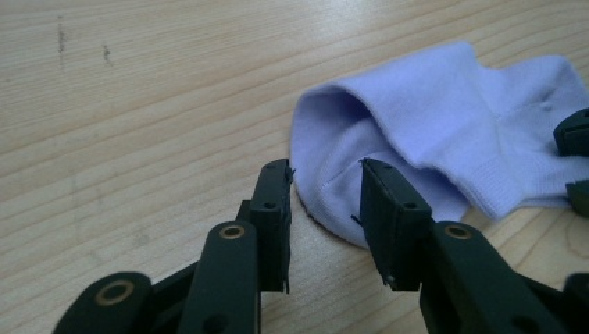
Locate the sock and estimate the distance from the camera (centimeters).
(445, 118), 12.1 centimetres
I'd like the distance from the camera to point (35, 123). Answer in centimeters.
About 13.2 centimetres.
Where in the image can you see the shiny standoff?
I can't spot any shiny standoff.
What depth does the camera see point (113, 256) at, in centimeters?
Close to 10.7 centimetres.
